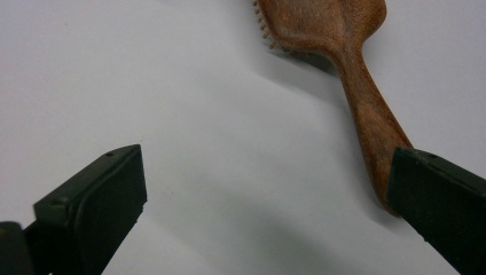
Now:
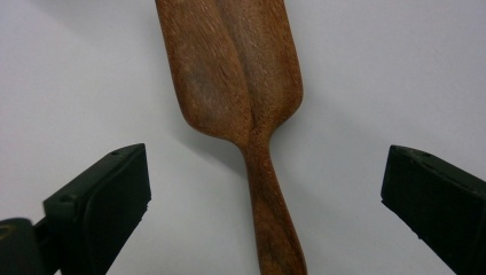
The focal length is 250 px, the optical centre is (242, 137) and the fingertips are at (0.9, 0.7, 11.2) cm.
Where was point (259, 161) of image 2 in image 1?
[356, 63]
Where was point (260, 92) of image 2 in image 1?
[349, 0]
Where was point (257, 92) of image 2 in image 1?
[346, 0]
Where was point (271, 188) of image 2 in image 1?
[372, 90]
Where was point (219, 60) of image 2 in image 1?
out of view
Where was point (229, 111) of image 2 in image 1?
[321, 18]
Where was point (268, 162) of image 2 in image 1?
[364, 66]
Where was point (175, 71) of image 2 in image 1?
out of view
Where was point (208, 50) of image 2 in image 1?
out of view
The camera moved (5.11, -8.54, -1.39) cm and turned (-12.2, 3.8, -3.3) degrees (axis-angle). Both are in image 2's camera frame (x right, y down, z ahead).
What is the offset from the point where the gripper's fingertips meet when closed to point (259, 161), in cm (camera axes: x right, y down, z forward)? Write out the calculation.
In image 1: (356, 63)
Lens distortion: small
With the camera's turn undone = (356, 63) rotated by (12.2, -3.8, 3.3) degrees = (351, 10)
Disparity in y = 10 − 161 = -151 px
Pixels from centre = 10 − 137 = -127 px
Depth = (focal length × move down − pixels from centre × move ahead) ÷ disparity = (250 × (-8.54) − (-127) × (-1.39)) ÷ (-151) = (-2135 − 176.53) ÷ (-151) = -2311.53 ÷ (-151) = 15.3 cm
Right of the camera = (x − centre x) × depth ÷ focal length = (259 − 242) × 15.3 ÷ 250 = 1.0 cm
Down from the camera = (y − centre y) × depth ÷ focal length = (161 − 137) × 15.3 ÷ 250 = 1.5 cm
Offset = (right, down, depth) − fingertips = (1.0, 1.5, 15.3) − (0.9, 0.7, 11.2) = (0.1, 0.8, 4.1) cm
Would closing now pinch that exact spot? no
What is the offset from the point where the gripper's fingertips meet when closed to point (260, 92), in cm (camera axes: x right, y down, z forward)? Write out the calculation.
In image 1: (349, 0)
Lens distortion: small
With the camera's turn undone = (349, 0) rotated by (12.2, -3.8, 3.3) degrees = (355, -67)
Disparity in y = -67 − 92 = -159 px
Pixels from centre = -67 − 137 = -204 px
Depth = (focal length × move down − pixels from centre × move ahead) ÷ disparity = (250 × (-8.54) − (-204) × (-1.39)) ÷ (-159) = (-2135 − 283.56) ÷ (-159) = -2418.56 ÷ (-159) = 15.2 cm
Right of the camera = (x − centre x) × depth ÷ focal length = (260 − 242) × 15.2 ÷ 250 = 1.1 cm
Down from the camera = (y − centre y) × depth ÷ focal length = (92 − 137) × 15.2 ÷ 250 = -2.7 cm
Offset = (right, down, depth) − fingertips = (1.1, -2.7, 15.2) − (0.9, 0.7, 11.2) = (0.2, -3.4, 4.0) cm
Would closing now pinch that exact spot? no
